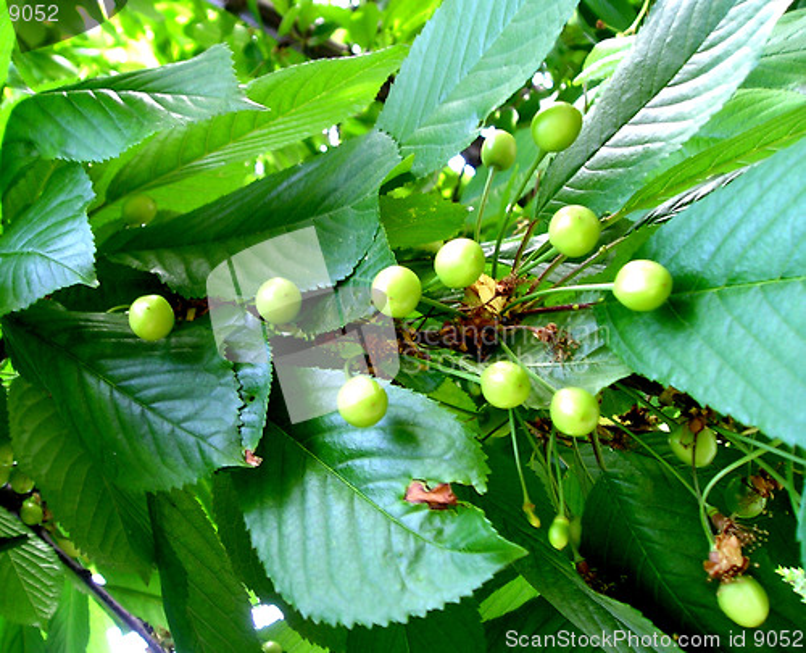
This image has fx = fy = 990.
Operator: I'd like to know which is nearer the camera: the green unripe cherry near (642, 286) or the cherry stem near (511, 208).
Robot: The green unripe cherry
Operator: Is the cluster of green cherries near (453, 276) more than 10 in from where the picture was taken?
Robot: No
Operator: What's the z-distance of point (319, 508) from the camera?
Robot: Around 19.5 cm
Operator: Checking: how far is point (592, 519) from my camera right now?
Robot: Around 23.1 cm
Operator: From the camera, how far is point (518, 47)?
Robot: Around 21.2 cm
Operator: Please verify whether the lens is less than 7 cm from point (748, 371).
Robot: No
